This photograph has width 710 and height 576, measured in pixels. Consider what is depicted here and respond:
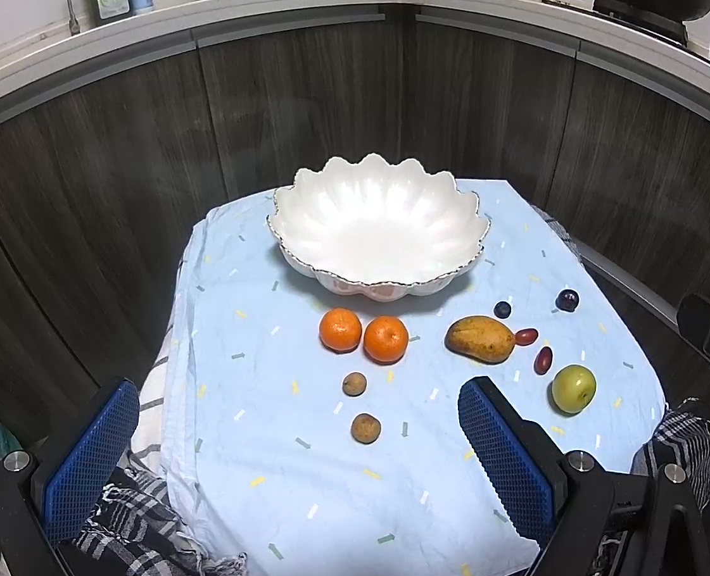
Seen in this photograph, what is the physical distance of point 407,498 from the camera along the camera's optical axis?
29.8cm

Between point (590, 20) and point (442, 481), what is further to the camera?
point (590, 20)

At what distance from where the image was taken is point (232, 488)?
296 millimetres

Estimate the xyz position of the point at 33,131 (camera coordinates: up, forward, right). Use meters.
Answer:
(0.214, 0.364, -0.432)

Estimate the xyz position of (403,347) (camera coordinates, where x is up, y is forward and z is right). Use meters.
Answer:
(-0.061, 0.395, 0.051)

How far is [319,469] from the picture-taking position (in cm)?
31.7

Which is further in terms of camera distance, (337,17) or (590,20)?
(337,17)

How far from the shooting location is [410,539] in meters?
0.27

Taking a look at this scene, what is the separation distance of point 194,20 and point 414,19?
448 mm

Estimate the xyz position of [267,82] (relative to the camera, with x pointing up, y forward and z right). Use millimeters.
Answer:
(346, 579, -139)

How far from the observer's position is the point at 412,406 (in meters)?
0.37

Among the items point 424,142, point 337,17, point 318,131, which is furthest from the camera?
point 424,142

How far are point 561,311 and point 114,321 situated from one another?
0.74 metres

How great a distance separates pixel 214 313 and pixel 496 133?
0.59 m

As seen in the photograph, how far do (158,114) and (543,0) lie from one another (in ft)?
3.52

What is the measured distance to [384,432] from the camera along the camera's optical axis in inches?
13.60

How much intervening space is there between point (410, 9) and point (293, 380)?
0.72 metres

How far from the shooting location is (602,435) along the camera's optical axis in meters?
0.33

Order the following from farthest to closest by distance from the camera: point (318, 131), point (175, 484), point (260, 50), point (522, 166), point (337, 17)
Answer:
1. point (318, 131)
2. point (522, 166)
3. point (337, 17)
4. point (260, 50)
5. point (175, 484)

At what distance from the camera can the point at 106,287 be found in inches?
22.96

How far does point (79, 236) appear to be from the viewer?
501 millimetres

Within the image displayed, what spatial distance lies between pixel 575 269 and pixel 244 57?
23.51 inches

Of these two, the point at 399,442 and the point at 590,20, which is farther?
the point at 590,20
